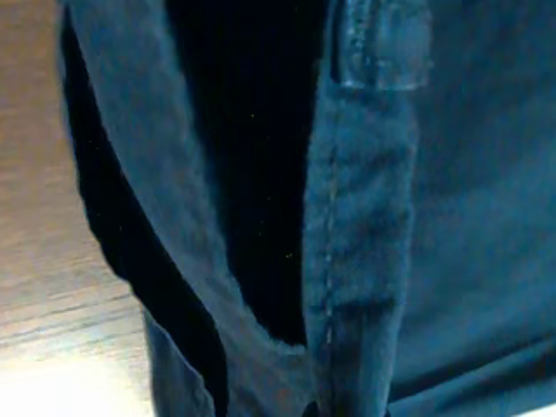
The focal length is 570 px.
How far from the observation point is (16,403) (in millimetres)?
328

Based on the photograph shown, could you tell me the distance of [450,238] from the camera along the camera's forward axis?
0.279 meters

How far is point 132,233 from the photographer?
0.979 feet

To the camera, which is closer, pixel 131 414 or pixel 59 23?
pixel 59 23

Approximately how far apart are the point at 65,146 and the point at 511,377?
266mm

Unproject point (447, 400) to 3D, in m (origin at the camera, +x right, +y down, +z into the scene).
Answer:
(0.096, 0.109, 0.307)

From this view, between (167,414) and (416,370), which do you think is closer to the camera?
(416,370)

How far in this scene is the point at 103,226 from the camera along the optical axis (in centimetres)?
29.8

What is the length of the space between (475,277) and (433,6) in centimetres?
13.6

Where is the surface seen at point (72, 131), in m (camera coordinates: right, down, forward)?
(-0.097, -0.037, 0.285)

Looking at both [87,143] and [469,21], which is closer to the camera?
[469,21]

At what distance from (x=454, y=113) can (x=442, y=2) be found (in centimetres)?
5.1

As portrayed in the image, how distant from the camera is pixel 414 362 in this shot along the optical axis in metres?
0.295

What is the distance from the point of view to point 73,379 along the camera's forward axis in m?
0.322

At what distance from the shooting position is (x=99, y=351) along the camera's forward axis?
317mm

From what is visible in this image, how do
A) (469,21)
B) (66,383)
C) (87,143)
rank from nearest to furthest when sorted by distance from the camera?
1. (469,21)
2. (87,143)
3. (66,383)

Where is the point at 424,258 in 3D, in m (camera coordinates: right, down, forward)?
(0.075, 0.025, 0.281)

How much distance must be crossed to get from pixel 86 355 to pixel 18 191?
0.093m

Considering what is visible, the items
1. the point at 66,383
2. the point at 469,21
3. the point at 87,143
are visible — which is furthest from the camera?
the point at 66,383

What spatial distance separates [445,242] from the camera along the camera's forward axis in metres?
0.280

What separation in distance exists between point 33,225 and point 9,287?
0.124 feet

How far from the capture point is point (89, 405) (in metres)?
0.326

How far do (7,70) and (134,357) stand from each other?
0.156 metres
